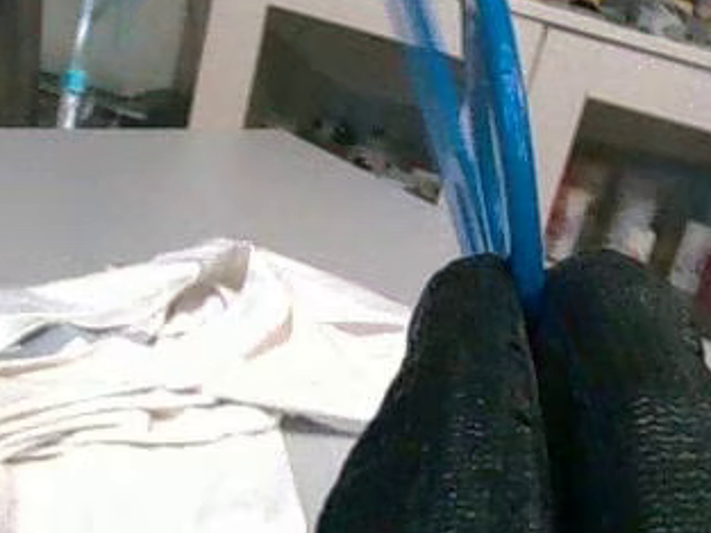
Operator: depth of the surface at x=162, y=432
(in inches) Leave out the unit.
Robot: 15.6
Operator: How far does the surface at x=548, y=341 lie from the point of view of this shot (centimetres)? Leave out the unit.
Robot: 8.5
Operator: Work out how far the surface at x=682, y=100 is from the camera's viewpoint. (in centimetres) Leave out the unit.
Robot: 93.4
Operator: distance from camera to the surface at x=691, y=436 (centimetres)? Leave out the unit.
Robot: 6.3
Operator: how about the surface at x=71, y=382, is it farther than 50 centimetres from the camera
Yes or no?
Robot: No
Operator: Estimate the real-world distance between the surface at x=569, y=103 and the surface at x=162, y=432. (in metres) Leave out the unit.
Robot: 0.686
